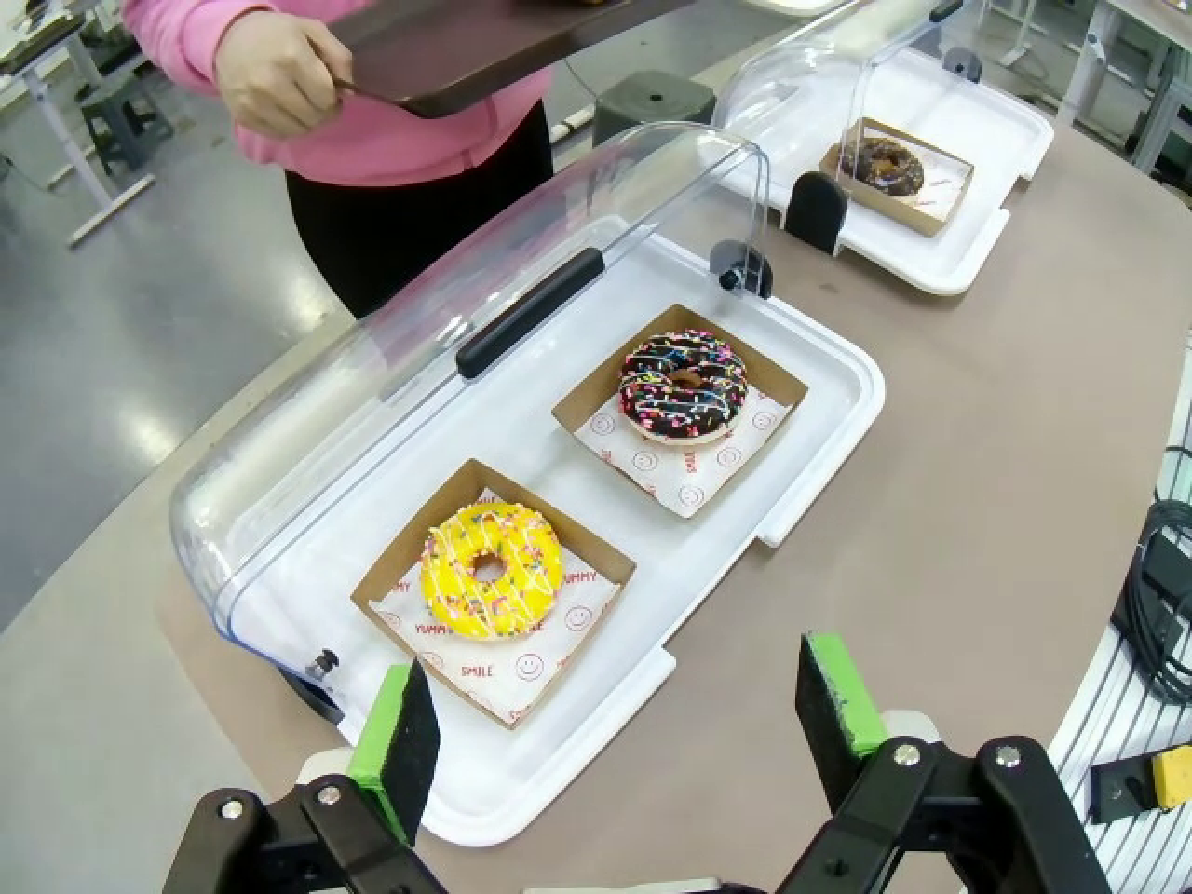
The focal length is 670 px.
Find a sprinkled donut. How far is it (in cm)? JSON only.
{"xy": [684, 386], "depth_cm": 48.6}
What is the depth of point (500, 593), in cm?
41.2
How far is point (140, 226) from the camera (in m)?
2.253
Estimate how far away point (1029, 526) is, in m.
0.445
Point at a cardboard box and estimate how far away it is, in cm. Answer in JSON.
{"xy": [474, 479], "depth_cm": 46.7}
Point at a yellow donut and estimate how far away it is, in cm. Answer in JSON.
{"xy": [507, 539], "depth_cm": 42.8}
